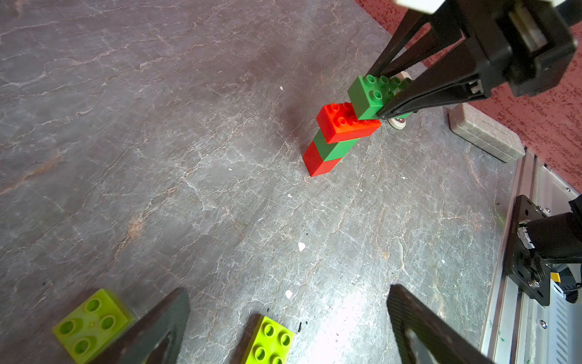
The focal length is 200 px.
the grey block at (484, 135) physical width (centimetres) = 7.1
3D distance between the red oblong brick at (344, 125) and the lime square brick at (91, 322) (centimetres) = 24.9
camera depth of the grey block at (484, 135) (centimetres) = 43.5
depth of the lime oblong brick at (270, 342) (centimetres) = 17.3
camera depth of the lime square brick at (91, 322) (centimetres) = 14.4
